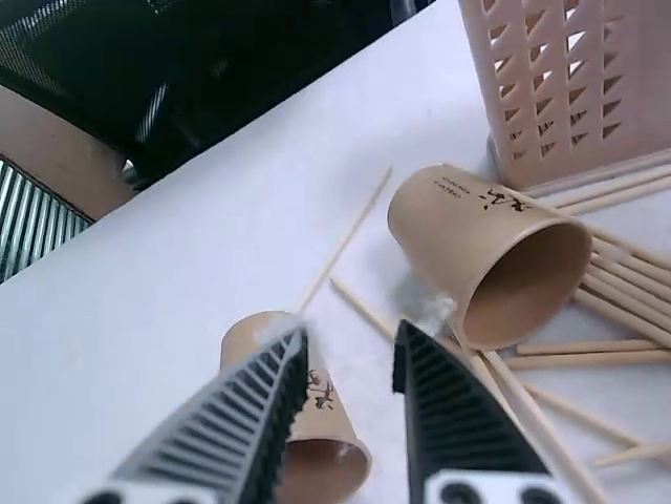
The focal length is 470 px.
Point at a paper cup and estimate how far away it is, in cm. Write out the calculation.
Pixel: (522, 278)
Opposite edges: (388, 221), (566, 302)
Apparent span = sqrt((566 - 388)^2 + (302 - 221)^2) = 196 px
Real span: about 9.7 cm
Distance = focal length * real span / apparent span = 470 * 9.7 / 196 = 23.3 cm
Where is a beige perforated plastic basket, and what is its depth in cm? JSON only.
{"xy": [574, 72], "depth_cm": 22.5}
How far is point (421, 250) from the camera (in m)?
0.225
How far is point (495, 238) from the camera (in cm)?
18.8
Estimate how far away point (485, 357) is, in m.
0.231
